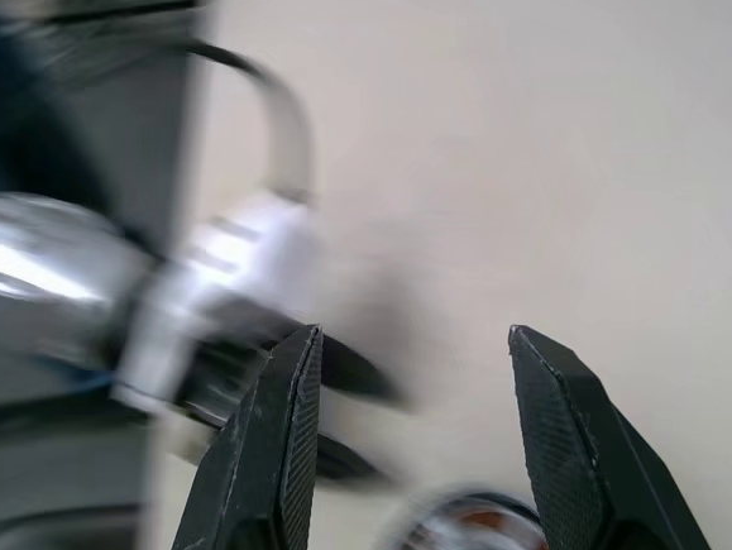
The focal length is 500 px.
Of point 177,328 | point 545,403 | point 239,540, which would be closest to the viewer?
point 239,540

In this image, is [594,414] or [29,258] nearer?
[594,414]

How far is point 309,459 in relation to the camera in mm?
79

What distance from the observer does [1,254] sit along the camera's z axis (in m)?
0.214

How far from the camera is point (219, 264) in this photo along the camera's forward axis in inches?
7.80

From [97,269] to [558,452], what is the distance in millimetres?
203

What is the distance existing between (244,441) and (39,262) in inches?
7.60

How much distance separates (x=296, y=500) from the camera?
69mm

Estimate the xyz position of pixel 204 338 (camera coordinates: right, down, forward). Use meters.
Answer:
(-0.064, 0.025, 0.198)

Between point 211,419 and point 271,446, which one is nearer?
point 271,446

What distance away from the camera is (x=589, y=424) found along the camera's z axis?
0.071 m

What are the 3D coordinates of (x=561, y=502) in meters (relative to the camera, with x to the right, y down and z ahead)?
(0.029, 0.034, 0.074)

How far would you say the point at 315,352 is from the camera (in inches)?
3.62

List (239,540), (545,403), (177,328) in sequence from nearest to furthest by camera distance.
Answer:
(239,540) → (545,403) → (177,328)

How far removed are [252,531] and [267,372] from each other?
26 mm

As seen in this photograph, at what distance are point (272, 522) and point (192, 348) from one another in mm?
148

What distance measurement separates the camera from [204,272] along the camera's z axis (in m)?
0.199

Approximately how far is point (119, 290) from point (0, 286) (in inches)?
2.10

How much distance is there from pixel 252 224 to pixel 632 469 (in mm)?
166

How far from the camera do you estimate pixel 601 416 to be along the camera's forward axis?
7.2 centimetres

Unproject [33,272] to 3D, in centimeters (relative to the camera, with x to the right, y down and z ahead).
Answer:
(-14.3, -0.1, 21.2)

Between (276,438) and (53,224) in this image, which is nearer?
(276,438)

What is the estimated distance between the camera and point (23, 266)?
0.213 meters
